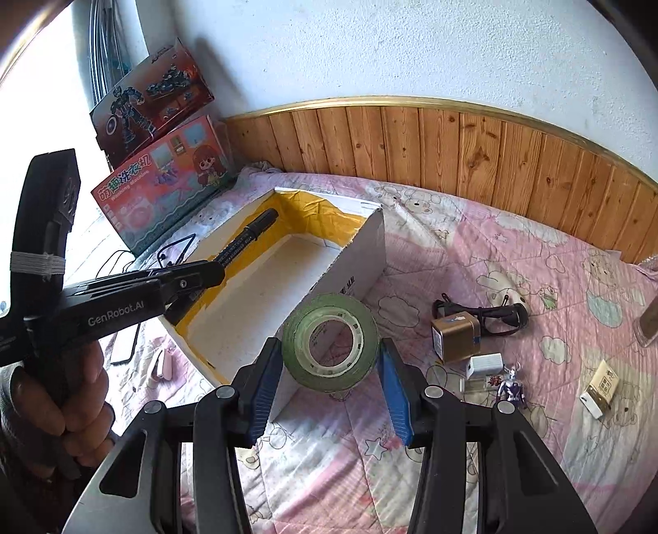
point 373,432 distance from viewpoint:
25.3 cm.
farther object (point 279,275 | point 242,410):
Point 279,275.
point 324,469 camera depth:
23.2 cm.
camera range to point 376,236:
34.7 cm.
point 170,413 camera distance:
6.2 cm.
